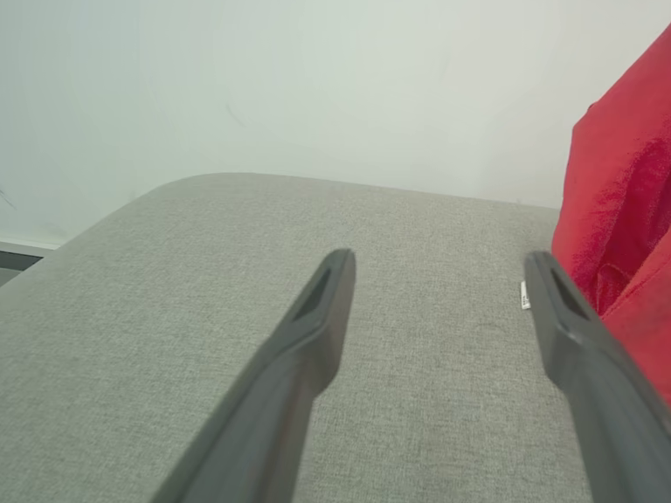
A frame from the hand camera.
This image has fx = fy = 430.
> Work out how far the spot at pixel (294, 326) is from the spot at pixel (561, 355).
[A] 3cm
[B] 5cm
B
> Camera-to-spot at pixel (294, 326) range?
[A] 16cm
[B] 9cm
[C] 5cm
B
> Report the point-to-point distance between the spot at pixel (152, 272) and the spot at pixel (30, 146).
[A] 62cm
[B] 33cm
A
> How far is the spot at pixel (595, 457) from me, looking through this camera?
[A] 6cm
[B] 10cm
A
> In this image, is the spot at pixel (30, 146) over 170cm away from the camera?
[A] No
[B] Yes
A
> I'm trying to tell which is farther from the camera, the spot at pixel (268, 296) or the spot at pixel (34, 409).
[A] the spot at pixel (268, 296)
[B] the spot at pixel (34, 409)
A
> How far does the camera sit from the spot at pixel (561, 355)?
[A] 13cm
[B] 23cm
[C] 8cm
C
> Give an estimate of the distance between the spot at pixel (34, 409) and the spot at pixel (268, 296).
[A] 9cm
[B] 35cm
[C] 22cm
[D] 14cm
D
